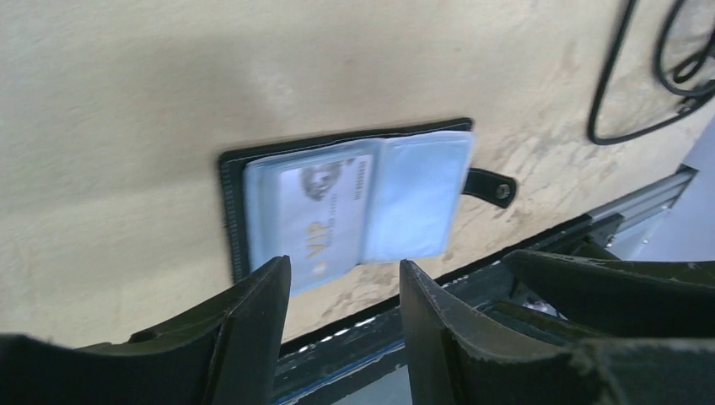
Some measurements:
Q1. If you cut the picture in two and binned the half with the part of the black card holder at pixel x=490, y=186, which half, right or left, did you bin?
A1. Right.

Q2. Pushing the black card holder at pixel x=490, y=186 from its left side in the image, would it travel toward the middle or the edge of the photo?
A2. The edge.

